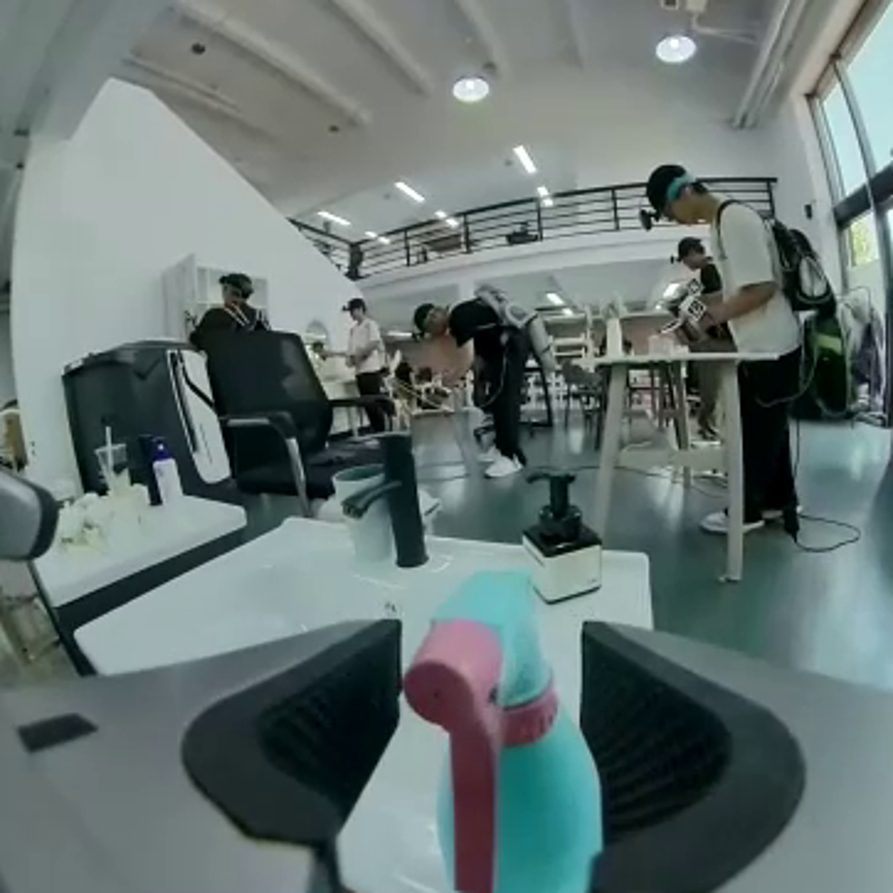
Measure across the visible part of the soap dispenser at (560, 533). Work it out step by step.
Physical size ≈ 13.6 cm
Endpoints: (548, 472), (572, 595)
Size in the image = √((572 - 548)² + (595 - 472)²) = 125 px
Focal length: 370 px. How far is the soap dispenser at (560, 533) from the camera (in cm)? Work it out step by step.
Depth = focal length · physical size / size in the image = 370 · 13.6 / 125 = 40.3 cm
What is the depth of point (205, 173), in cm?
254.4
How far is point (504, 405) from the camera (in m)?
2.445
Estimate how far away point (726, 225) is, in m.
1.071
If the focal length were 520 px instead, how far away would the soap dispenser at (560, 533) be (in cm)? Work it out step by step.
Depth = focal length · physical size / size in the image = 520 · 13.6 / 125 = 56.6 cm
